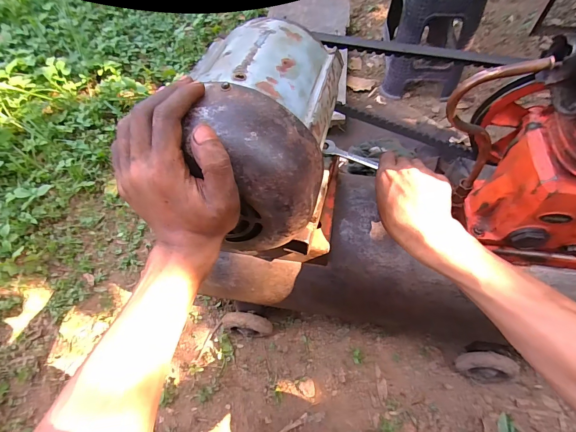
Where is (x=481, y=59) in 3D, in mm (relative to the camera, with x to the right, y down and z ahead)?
(217, -176, 369)

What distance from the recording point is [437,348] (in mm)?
637

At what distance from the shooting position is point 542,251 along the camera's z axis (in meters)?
0.407

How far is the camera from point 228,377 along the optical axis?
61.4cm

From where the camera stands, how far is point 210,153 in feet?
0.708

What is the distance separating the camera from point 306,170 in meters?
0.270

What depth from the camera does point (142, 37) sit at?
1.106 meters

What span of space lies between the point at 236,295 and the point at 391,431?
1.180 feet

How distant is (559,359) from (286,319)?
1.568 ft

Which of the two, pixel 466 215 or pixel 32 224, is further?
pixel 32 224

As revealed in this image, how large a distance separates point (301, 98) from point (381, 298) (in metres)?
0.305

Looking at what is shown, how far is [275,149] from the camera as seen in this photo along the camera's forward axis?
0.814 ft

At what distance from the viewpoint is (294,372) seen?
627mm

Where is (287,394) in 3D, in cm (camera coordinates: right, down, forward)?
(-0.1, 33.0, 60.6)

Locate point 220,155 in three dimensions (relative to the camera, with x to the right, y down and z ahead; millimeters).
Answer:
(-45, -40, 217)

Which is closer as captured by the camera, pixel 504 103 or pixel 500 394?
pixel 504 103

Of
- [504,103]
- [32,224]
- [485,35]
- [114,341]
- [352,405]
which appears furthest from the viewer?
[485,35]

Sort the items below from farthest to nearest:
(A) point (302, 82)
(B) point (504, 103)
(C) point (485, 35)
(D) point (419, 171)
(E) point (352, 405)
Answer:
1. (C) point (485, 35)
2. (E) point (352, 405)
3. (B) point (504, 103)
4. (D) point (419, 171)
5. (A) point (302, 82)

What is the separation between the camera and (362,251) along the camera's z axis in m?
0.447

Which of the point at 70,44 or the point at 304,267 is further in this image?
the point at 70,44

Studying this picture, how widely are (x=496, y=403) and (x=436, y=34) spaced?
3.596 ft

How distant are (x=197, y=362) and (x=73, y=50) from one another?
1005mm

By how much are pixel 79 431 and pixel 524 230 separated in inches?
17.38
